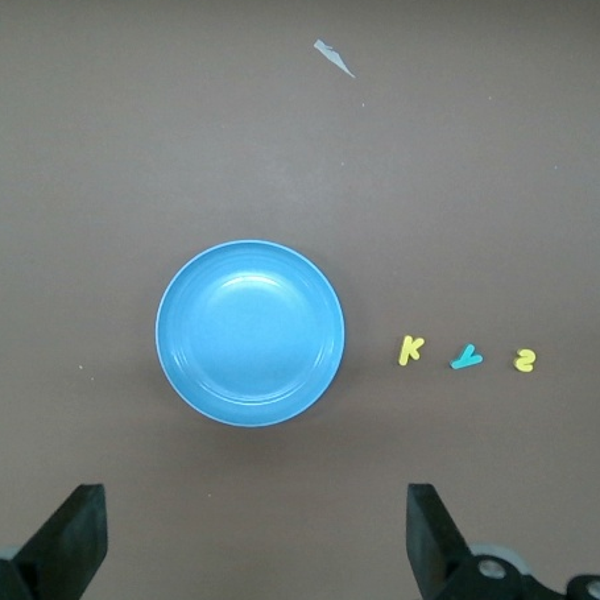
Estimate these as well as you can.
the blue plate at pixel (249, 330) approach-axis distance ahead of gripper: 15.3 in
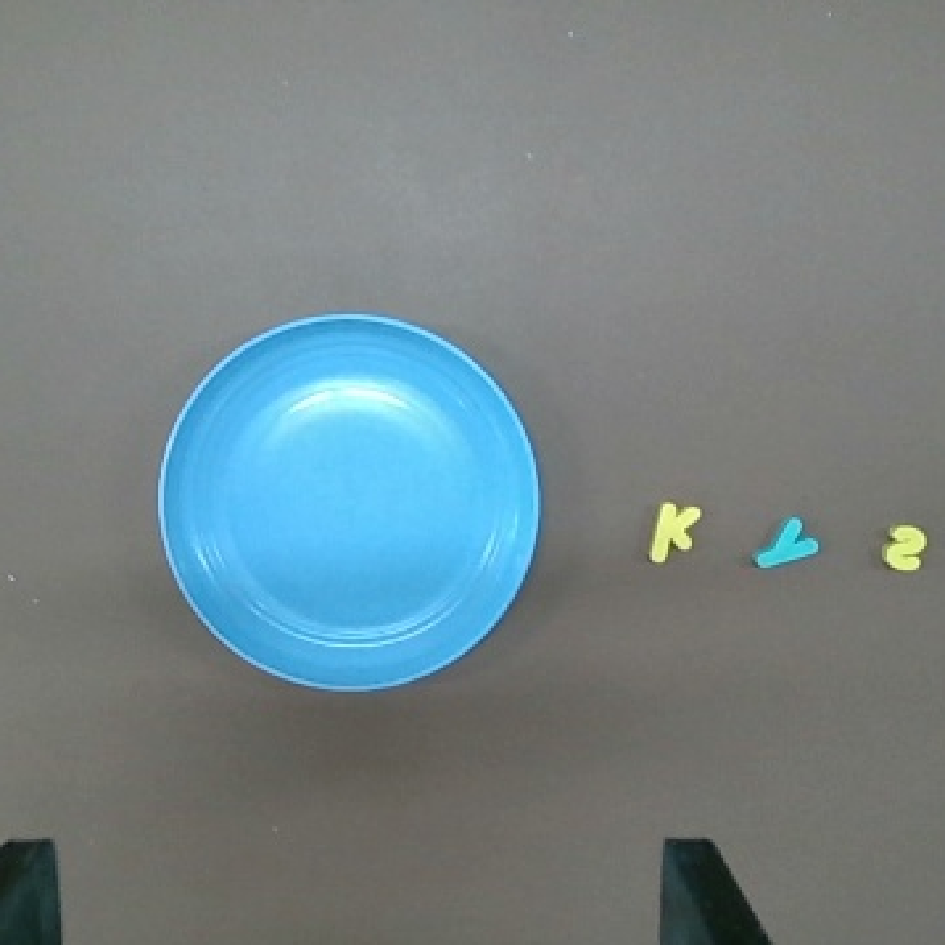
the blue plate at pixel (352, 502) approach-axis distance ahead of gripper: 15.3 in
